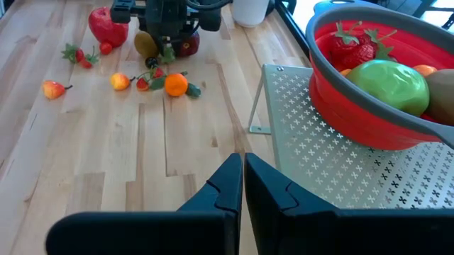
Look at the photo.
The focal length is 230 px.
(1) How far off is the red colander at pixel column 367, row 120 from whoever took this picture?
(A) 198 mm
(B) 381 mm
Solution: A
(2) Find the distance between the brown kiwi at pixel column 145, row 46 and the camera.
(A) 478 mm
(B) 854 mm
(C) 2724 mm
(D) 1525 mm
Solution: A
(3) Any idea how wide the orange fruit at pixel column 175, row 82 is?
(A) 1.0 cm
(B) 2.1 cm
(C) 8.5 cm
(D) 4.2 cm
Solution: D
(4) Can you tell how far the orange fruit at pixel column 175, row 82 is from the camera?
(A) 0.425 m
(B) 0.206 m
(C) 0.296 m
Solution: A
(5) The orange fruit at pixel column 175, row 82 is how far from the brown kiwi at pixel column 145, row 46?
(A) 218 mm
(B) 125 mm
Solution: B
